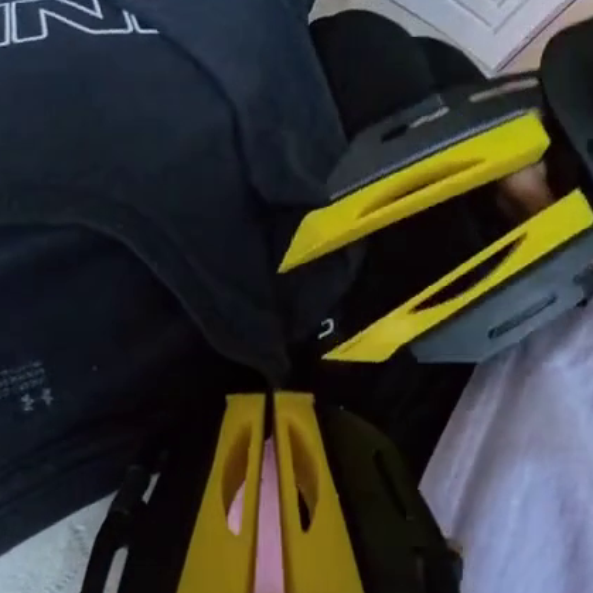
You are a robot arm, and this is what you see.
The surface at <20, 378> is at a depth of 12 cm.
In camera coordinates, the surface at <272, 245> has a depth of 25 cm.
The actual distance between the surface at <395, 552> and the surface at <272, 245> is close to 20 cm.
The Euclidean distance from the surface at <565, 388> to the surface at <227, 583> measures 19 cm.
